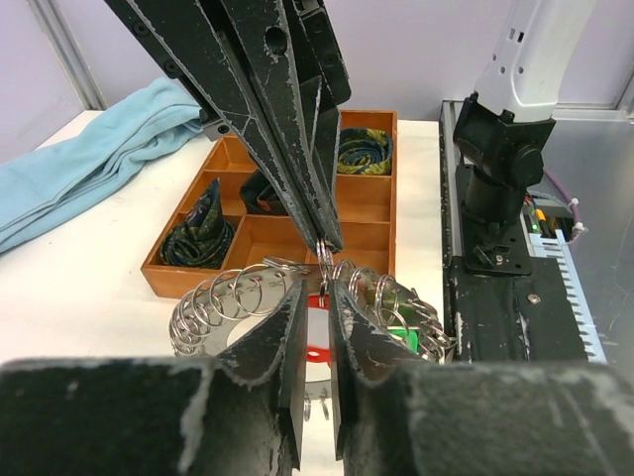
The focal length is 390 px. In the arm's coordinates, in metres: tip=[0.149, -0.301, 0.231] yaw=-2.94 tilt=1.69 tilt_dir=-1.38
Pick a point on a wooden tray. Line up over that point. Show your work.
Wooden tray: at (367, 197)
Where the gripper would land: (347, 464)
Error right in the picture ≈ 0.042 m
Error up in the picture ≈ 0.299 m
Picture right, in the arm's axes = (cos(yaw), sin(yaw)) = (cos(-2.94), sin(-2.94)) = (-0.980, -0.200)
Picture up, in the arm's axes = (-sin(yaw), cos(yaw)) = (0.200, -0.980)
Move = error right * picture right + error up * picture up = 0.042 * (-0.980, -0.200) + 0.299 * (0.200, -0.980) = (0.019, -0.301) m
Goal = tip + move = (0.149, -0.301) + (0.019, -0.301) = (0.168, -0.602) m
Distance to move = sqrt(0.019^2 + (-0.301)^2) = 0.302 m
Lined up before moving (within 0.02 m)? 0.302 >= 0.02, so no
